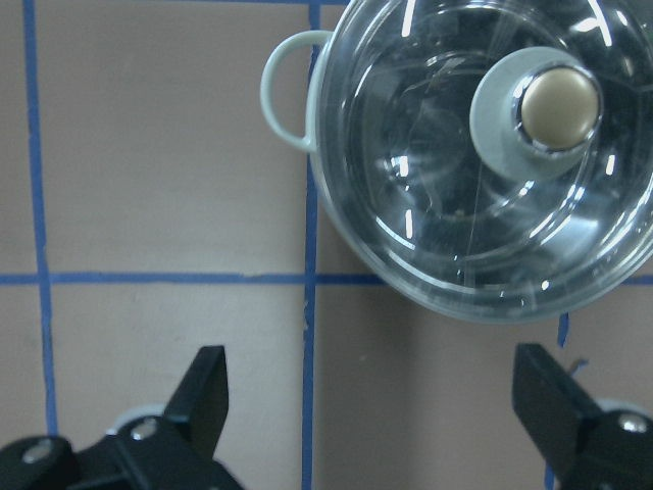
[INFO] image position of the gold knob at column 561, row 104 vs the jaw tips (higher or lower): higher
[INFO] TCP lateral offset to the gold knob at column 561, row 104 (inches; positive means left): -3.7
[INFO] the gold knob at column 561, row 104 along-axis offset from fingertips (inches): 3.5
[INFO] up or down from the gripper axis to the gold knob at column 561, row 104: up
